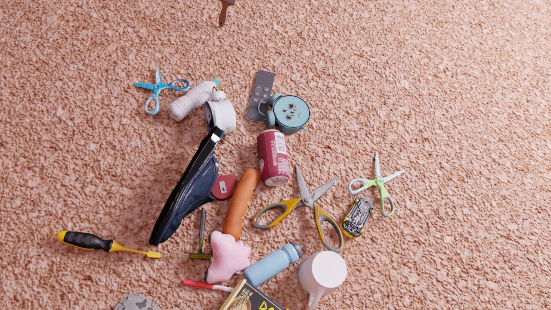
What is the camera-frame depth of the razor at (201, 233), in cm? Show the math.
Edge pixels: (202, 207), (202, 259)
Actual span across the line of sight ≈ 10.5 cm
Apparent span = 259 - 207 = 52 px
Focal length ≈ 390 px
Depth = focal length × actual span / apparent span = 390 × 10.5 / 52 = 78.8 cm
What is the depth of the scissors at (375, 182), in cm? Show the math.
Edge pixels: (349, 181), (394, 211)
Actual span across the line of sight ≈ 12.1 cm
Apparent span = √((394 - 349)² + (211 - 181)²) = 54 px
Depth = focal length × actual span / apparent span = 390 × 12.1 / 54 = 87.4 cm
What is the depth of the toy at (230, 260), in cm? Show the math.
Edge pixels: (215, 231), (215, 283)
Actual span across the line of sight ≈ 10.1 cm
Apparent span = 283 - 231 = 52 px
Depth = focal length × actual span / apparent span = 390 × 10.1 / 52 = 75.8 cm
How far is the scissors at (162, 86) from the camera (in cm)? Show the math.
Edge pixels: (145, 111), (186, 80)
Actual span across the line of sight ≈ 12.1 cm
Apparent span = √((186 - 145)² + (111 - 80)²) = 51 px
Depth = focal length × actual span / apparent span = 390 × 12.1 / 51 = 92.5 cm
